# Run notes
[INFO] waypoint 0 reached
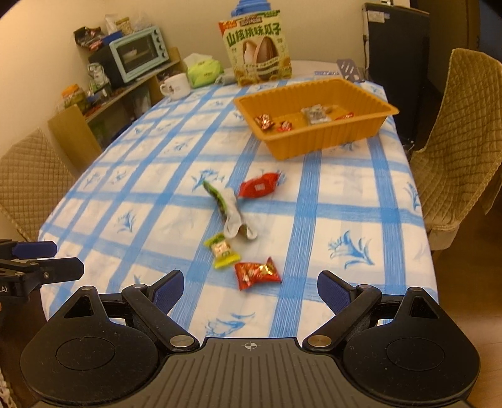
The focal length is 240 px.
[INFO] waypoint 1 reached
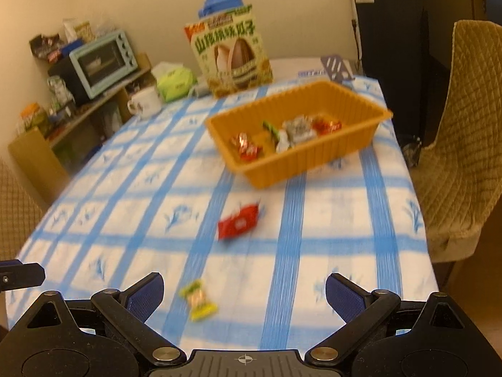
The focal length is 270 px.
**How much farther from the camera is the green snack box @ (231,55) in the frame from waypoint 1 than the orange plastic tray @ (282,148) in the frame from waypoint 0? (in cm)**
29.6 cm.

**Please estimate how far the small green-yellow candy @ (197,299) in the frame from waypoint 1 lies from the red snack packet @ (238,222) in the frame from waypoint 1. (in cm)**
11.2 cm.

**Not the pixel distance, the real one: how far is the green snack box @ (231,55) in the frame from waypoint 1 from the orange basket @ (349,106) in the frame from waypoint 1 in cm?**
39.9 cm.

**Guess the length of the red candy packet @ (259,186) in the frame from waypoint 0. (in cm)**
6.4 cm.

